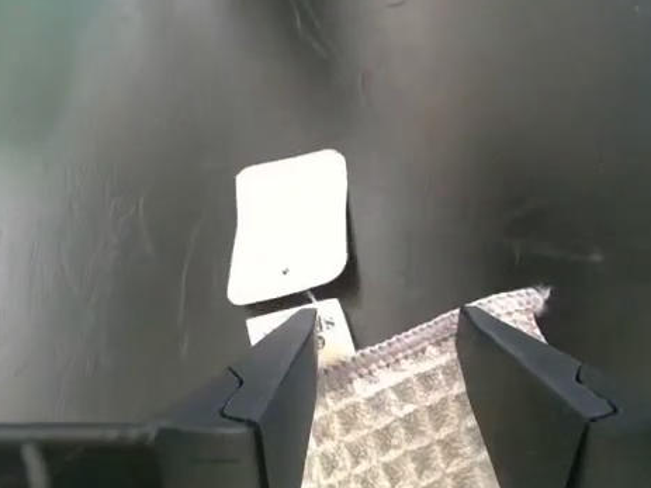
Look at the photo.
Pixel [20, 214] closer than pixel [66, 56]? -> yes
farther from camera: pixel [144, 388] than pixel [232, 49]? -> no
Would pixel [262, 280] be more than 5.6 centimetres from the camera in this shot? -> yes
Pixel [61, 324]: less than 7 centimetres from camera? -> no
